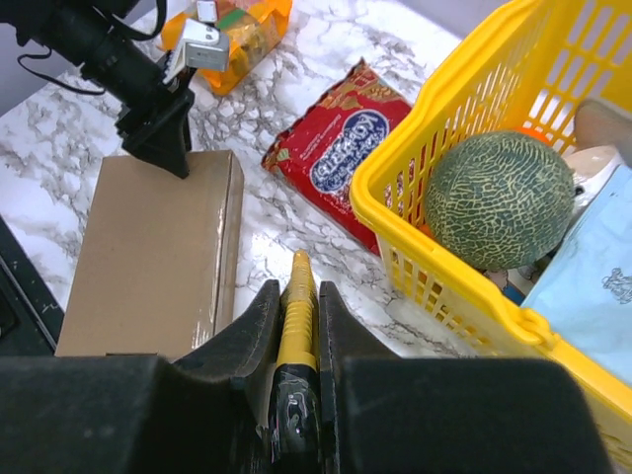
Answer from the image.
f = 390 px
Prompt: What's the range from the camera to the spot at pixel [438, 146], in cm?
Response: approximately 33.8 centimeters

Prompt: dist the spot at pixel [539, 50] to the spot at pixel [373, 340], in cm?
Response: approximately 42.2 centimeters

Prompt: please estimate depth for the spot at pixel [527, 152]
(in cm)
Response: approximately 29.2 centimeters

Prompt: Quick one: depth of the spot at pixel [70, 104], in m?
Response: approximately 0.649 meters

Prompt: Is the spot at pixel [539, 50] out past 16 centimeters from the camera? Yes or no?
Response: yes

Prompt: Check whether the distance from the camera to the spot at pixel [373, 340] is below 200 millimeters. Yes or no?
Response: yes

